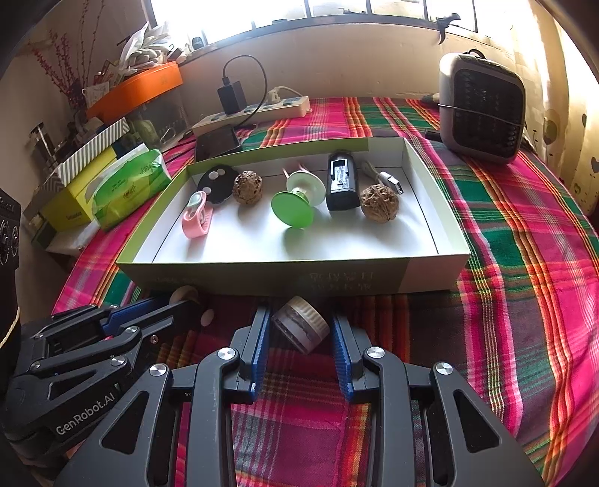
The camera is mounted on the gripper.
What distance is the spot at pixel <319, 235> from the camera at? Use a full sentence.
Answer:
Relative to the camera, the spot at pixel <319, 235> sits at a depth of 0.169 m.
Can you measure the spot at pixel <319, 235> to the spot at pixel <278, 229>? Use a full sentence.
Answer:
The distance from the spot at pixel <319, 235> to the spot at pixel <278, 229> is 0.033 m.
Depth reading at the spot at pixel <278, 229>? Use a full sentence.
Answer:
The scene depth at the spot at pixel <278, 229> is 0.181 m.
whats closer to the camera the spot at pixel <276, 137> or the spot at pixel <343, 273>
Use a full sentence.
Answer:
Between the spot at pixel <276, 137> and the spot at pixel <343, 273>, the lens is nearest to the spot at pixel <343, 273>.
